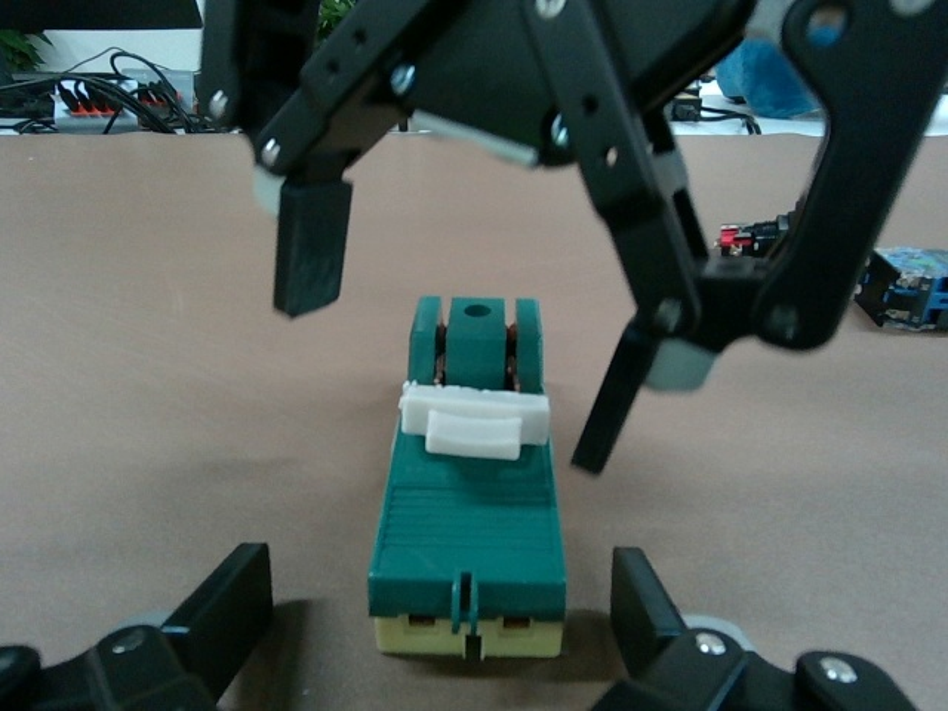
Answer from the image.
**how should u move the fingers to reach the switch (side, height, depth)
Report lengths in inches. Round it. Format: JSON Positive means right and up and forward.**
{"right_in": 0, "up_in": 1, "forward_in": -1}

